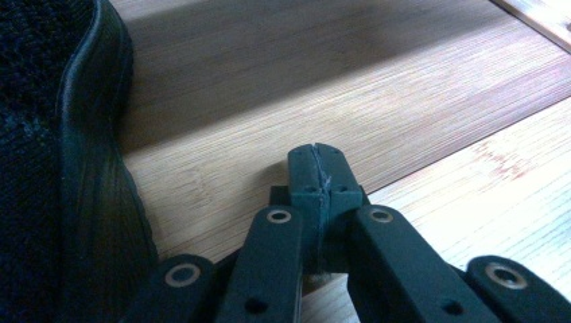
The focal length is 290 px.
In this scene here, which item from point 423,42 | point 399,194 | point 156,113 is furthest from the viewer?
point 423,42

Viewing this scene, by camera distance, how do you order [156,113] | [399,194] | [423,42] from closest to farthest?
[399,194] → [156,113] → [423,42]

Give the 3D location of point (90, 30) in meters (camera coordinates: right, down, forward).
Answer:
(-0.085, -0.057, 0.126)

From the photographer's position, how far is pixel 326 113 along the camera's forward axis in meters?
0.136

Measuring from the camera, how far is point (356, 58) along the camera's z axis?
15.5 centimetres

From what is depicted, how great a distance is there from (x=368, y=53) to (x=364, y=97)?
0.033m

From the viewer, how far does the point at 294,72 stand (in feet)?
0.493

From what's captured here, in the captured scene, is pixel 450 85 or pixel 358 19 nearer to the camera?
pixel 450 85

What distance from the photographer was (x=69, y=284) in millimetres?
84

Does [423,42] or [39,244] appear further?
[423,42]

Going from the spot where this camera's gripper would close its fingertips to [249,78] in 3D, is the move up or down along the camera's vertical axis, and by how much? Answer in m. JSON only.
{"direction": "up", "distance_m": 0.044}

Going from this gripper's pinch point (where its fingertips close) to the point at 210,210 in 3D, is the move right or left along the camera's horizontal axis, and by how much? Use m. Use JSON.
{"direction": "left", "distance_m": 0.039}

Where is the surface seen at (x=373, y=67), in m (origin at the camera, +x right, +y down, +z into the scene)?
(0.046, -0.049, 0.151)

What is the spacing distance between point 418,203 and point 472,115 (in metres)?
0.056

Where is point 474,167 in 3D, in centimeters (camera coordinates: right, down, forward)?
(7.9, 0.2, 12.2)

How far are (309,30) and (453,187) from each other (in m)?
0.113

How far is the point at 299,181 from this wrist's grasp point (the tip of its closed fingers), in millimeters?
32

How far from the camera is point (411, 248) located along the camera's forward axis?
0.195ft

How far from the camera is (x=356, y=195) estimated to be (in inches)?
2.95

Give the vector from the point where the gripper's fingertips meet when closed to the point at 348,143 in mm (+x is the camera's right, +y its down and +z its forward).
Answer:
(17, -10, 16)

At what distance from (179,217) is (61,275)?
0.038 metres

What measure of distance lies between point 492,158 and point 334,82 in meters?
0.078

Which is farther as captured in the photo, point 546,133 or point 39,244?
point 546,133

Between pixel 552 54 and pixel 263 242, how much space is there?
0.621ft

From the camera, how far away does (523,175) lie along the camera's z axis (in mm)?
121

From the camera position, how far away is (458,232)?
0.109 meters

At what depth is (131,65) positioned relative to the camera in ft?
0.497
